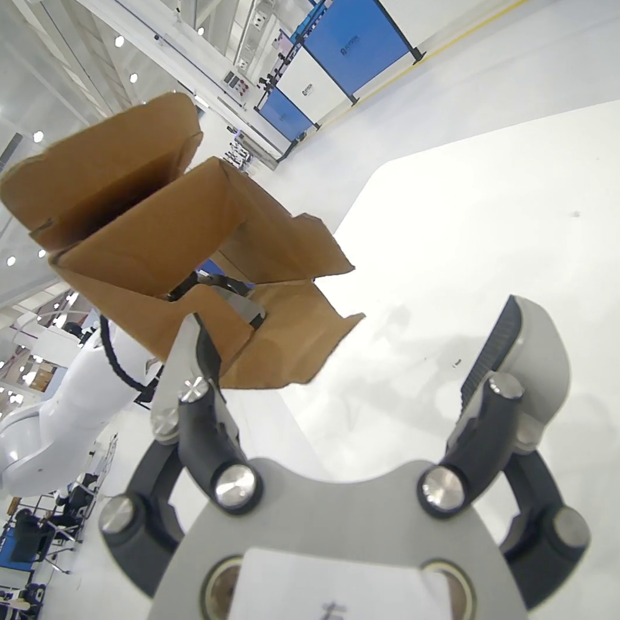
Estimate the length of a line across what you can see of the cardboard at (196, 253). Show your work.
Actual size ≈ 13.0 cm
Opposite edges: (70, 136), (319, 368)
Size in pixels = √((319 − 70)² + (368 − 136)²) = 340 px
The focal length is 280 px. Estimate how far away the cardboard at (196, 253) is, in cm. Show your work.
Depth = focal length × actual size ÷ size in pixels = 280 × 13.0 ÷ 340 = 10.7 cm
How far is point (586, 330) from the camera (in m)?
0.242
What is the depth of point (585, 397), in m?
0.219
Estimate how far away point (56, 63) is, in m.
3.457
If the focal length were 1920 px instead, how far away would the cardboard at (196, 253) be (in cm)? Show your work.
Depth = focal length × actual size ÷ size in pixels = 1920 × 13.0 ÷ 340 = 73.4 cm
